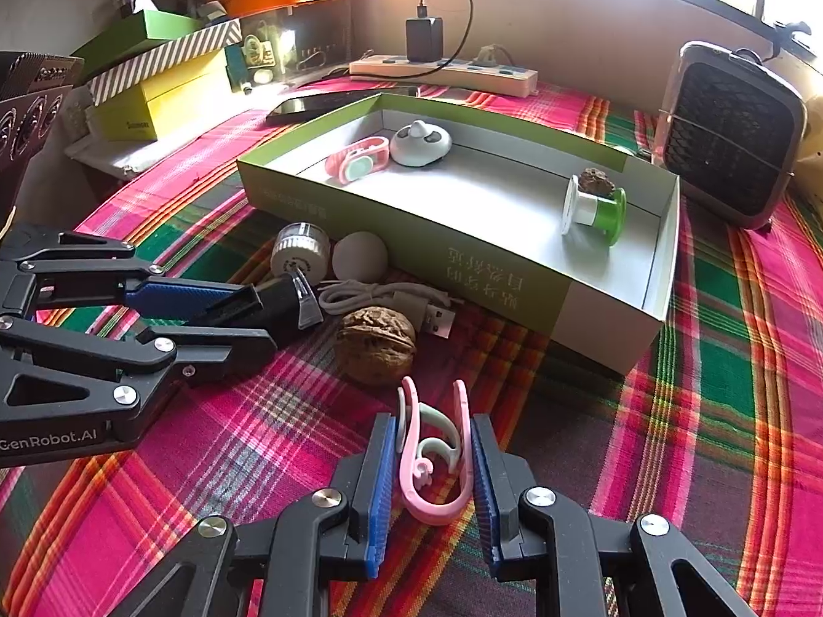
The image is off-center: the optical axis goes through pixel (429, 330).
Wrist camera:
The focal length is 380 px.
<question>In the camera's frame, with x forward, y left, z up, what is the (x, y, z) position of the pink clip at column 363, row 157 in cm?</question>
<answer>(22.4, 4.1, 11.1)</answer>
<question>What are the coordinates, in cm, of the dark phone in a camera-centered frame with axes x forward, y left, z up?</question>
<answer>(32.9, 13.1, 23.1)</answer>
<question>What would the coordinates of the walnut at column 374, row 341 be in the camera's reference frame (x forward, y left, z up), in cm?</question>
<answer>(12.9, 1.8, -0.4)</answer>
